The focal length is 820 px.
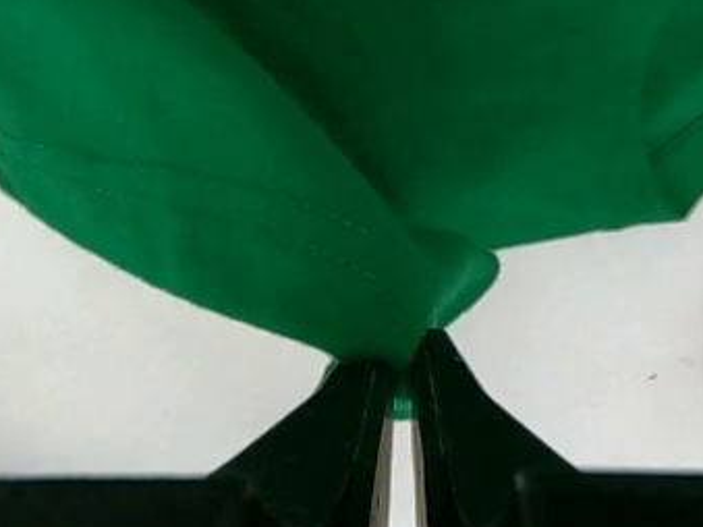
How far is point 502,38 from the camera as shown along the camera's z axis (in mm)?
233

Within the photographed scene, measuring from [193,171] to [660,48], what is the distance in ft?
0.486

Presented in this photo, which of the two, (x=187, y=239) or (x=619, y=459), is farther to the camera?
(x=619, y=459)

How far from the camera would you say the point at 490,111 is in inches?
9.84

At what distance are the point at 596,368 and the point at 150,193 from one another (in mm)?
255

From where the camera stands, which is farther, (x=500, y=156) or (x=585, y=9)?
(x=500, y=156)

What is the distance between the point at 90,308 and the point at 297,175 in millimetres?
184

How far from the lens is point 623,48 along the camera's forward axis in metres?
0.235

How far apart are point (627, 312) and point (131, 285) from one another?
201mm

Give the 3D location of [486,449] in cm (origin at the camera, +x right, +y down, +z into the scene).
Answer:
(1.4, 1.9, 8.5)

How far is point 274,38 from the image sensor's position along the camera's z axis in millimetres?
230

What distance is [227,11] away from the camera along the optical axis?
0.223m

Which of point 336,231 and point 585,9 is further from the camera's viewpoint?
point 585,9

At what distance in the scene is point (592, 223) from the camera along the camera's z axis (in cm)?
28.2

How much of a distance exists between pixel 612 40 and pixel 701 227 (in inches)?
4.05

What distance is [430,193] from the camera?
0.270 meters

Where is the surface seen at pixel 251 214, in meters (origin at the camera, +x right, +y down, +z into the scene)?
(-0.020, -0.010, 0.171)

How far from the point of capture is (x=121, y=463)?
16.23 inches

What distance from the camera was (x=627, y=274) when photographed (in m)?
0.321

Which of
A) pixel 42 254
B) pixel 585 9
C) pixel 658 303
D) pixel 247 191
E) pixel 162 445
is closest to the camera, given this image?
pixel 247 191

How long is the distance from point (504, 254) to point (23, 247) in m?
0.177

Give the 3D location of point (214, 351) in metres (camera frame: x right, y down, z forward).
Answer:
(-0.057, 0.037, 0.350)

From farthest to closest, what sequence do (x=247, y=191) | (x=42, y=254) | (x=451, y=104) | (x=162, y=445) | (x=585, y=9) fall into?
(x=162, y=445) > (x=42, y=254) > (x=451, y=104) > (x=585, y=9) > (x=247, y=191)
